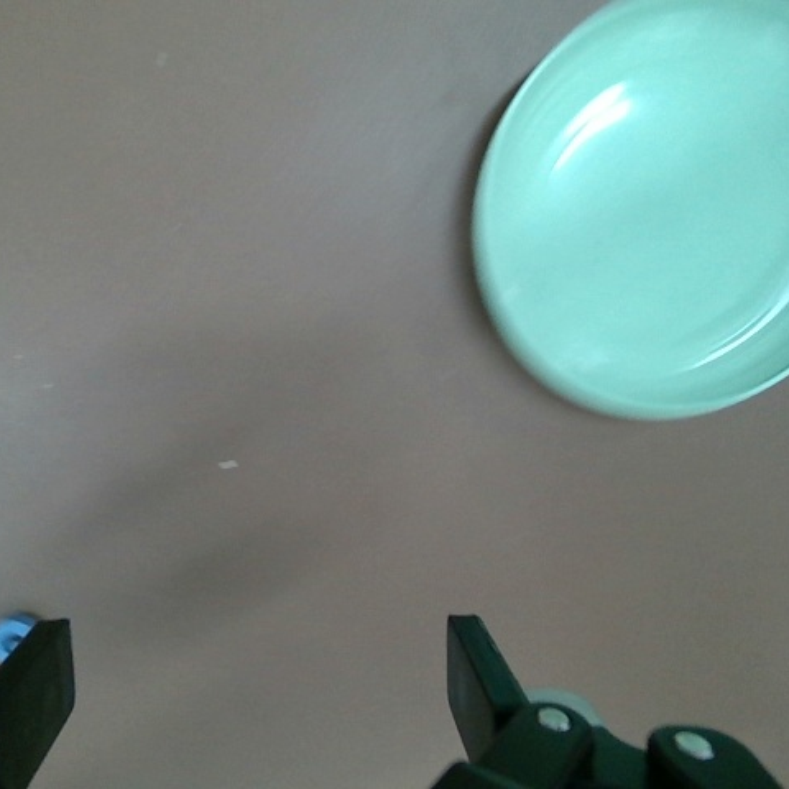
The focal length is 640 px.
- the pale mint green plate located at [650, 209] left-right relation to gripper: right
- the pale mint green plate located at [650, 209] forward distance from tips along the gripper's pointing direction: 17.0 cm
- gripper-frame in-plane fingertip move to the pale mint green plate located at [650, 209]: right by 18.9 cm, then up by 13.6 cm
